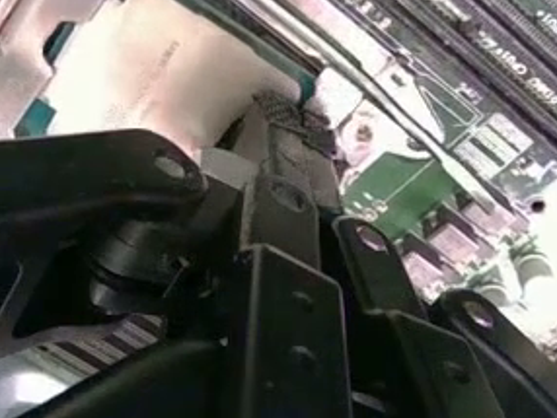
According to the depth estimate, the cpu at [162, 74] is fifteen centimetres from the camera.
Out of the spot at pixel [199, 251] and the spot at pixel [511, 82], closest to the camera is the spot at pixel [199, 251].
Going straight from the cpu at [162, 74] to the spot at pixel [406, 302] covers seven centimetres.
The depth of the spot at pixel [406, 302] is eleven centimetres.
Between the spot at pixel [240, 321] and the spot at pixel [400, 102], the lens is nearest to the spot at pixel [240, 321].
